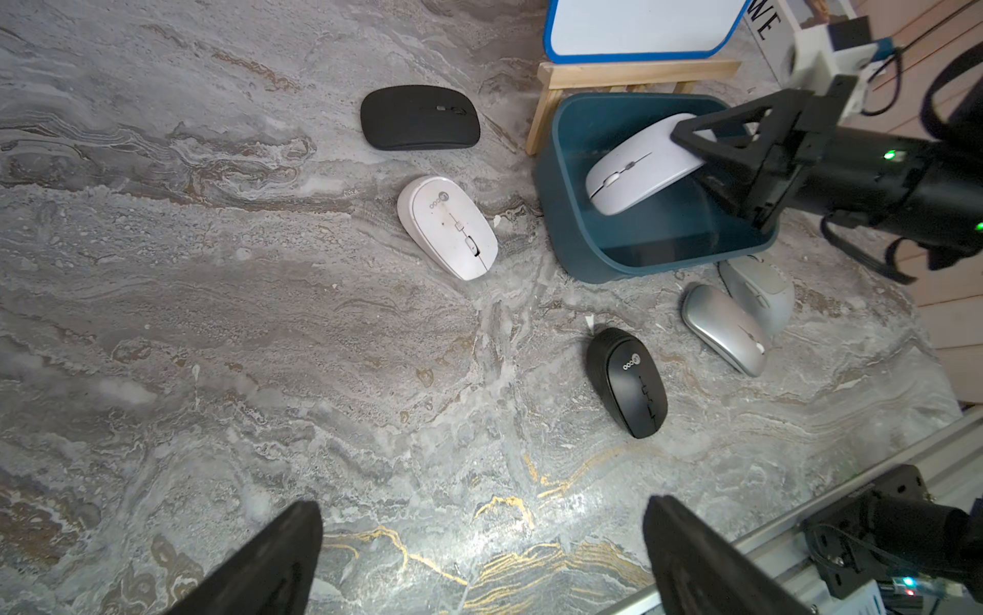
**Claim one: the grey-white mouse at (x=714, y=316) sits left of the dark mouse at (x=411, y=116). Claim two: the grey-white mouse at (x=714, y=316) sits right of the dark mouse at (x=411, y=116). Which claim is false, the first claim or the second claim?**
The first claim

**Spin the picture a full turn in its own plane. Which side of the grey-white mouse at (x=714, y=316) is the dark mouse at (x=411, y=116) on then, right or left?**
Left

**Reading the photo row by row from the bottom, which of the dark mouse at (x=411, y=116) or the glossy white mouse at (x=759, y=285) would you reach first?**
The glossy white mouse

